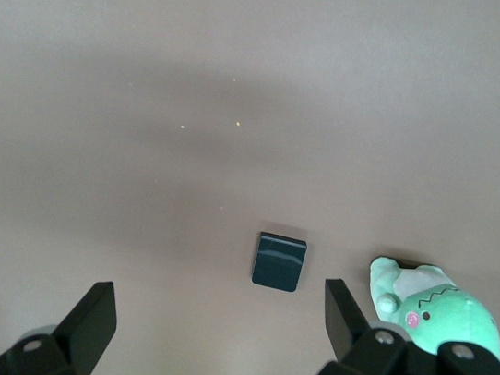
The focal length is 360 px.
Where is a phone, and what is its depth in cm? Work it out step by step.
Position in the image: (279, 260)
Endpoints: (255, 257), (301, 267)
Apparent span = √((301 − 255)² + (267 − 257)²) = 47 px
True span ≈ 7.2 cm
Distance from the camera = focal length × true span / apparent span = 360 × 7.2 / 47 = 55.1 cm
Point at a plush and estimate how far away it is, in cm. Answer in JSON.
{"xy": [440, 310], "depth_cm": 37.8}
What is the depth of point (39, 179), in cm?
58.4
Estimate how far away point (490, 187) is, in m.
0.487
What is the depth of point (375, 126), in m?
0.490
